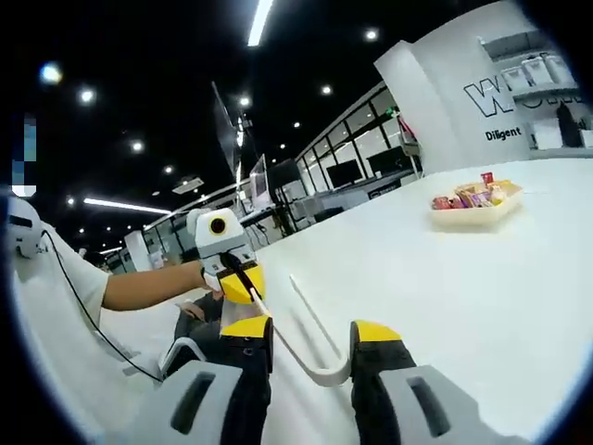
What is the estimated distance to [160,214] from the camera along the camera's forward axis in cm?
455.0

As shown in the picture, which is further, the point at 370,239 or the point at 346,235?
the point at 346,235

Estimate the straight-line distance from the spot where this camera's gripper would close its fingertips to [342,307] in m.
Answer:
0.086

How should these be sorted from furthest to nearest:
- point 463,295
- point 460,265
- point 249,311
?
point 249,311 → point 460,265 → point 463,295

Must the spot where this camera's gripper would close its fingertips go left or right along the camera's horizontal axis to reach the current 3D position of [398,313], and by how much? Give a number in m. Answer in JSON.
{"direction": "right", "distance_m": 0.073}

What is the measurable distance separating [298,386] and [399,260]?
8.11 inches

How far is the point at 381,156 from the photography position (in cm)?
299.4

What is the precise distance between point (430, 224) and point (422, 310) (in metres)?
0.239

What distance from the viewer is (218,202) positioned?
4.779 metres

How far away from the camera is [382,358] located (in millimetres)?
72

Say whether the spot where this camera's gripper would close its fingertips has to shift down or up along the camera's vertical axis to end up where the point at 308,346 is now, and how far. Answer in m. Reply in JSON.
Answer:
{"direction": "down", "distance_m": 0.051}

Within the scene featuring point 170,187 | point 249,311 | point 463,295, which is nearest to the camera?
point 463,295

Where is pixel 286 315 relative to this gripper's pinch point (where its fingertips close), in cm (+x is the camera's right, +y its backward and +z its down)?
(-3.7, -9.9, 4.9)

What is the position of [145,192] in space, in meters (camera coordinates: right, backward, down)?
(-4.174, -3.688, -1.025)

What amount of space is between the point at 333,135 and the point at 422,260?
5019 mm

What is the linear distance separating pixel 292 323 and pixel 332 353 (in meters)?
0.076

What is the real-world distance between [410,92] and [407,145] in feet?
2.621

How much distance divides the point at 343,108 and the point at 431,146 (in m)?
2.581

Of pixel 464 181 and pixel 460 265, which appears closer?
pixel 460 265

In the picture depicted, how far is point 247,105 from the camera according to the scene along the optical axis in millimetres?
2817

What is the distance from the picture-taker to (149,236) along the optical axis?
4574 millimetres

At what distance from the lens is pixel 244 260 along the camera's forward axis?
0.256 meters

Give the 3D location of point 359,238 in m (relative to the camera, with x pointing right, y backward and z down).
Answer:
(0.113, -0.413, 0.015)

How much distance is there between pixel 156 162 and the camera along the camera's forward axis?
2.978 metres

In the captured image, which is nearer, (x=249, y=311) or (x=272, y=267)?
(x=249, y=311)

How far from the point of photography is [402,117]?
2215 millimetres

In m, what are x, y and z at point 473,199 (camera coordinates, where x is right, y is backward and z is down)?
(0.268, -0.229, -0.052)
